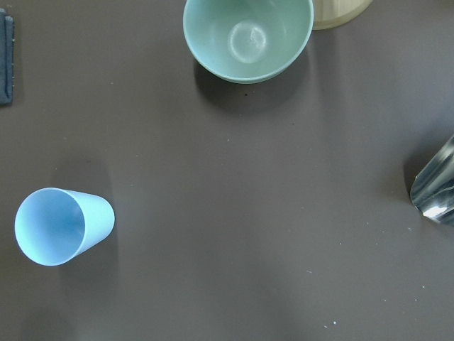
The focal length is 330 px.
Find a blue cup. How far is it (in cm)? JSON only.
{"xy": [62, 225], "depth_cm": 38.8}
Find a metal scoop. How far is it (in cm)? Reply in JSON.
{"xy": [437, 188], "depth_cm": 34.2}
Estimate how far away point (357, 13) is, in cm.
37.6
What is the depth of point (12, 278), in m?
0.413
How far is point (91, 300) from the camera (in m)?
0.397
